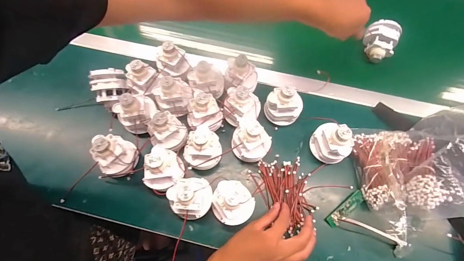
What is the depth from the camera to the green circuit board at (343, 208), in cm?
41.4
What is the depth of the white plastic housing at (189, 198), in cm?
38.0
